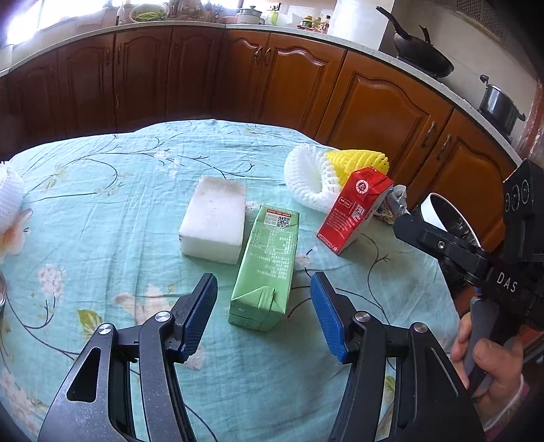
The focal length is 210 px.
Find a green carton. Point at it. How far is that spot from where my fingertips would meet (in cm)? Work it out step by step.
Where the fingertips would meet: pixel (261, 278), depth ~ 13.1 cm
Green carton: pixel (267, 269), depth ~ 12.7 cm
Forward = object depth - fingertip depth = 12.7 - 13.1 = -0.4 cm
Right of the fingertips ~ 0.4 cm
Down from the fingertips ~ -0.7 cm
Distance = sqrt(forward**2 + right**2 + down**2) = sqrt((-0.4)**2 + 0.4**2 + (-0.7)**2) = 0.9 cm
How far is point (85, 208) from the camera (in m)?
0.169
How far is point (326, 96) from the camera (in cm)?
74.1
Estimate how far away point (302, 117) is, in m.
0.881
